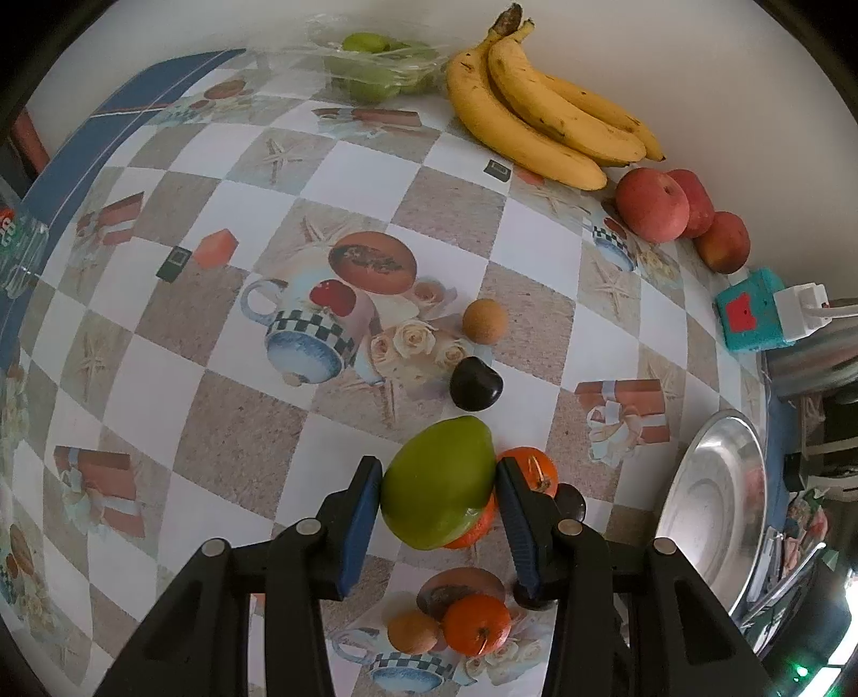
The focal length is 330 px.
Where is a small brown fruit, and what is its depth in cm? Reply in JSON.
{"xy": [484, 320], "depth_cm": 17.2}
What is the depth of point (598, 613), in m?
0.047
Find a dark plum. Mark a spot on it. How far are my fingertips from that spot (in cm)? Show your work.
Where the fingertips would meet: at (434, 463), depth ≈ 13.1 cm
Dark plum: at (476, 384), depth ≈ 16.4 cm
Forward = object depth − fingertip depth = 16.4 − 13.1 = 3.3 cm
Right of the fingertips ≈ 2.1 cm
Down from the fingertips ≈ -3.1 cm
Total distance = √(forward² + right² + down²) = √(3.3² + 2.1² + (-3.1)²) = 5.0 cm
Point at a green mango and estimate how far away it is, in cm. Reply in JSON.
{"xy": [437, 480], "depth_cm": 10.4}
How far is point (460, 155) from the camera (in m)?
0.217
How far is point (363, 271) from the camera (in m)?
0.183
